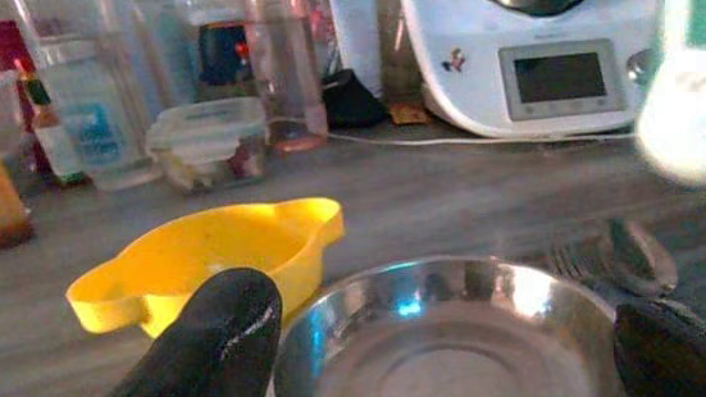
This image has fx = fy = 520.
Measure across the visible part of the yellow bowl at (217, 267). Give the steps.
True size ≈ 11.9 cm
Opposite edges: (69, 288), (322, 253)
Apparent size = √((322 - 69)² + (288 - 253)²) = 255 px
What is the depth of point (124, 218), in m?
0.460
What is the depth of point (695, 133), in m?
0.246
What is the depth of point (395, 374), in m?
0.248
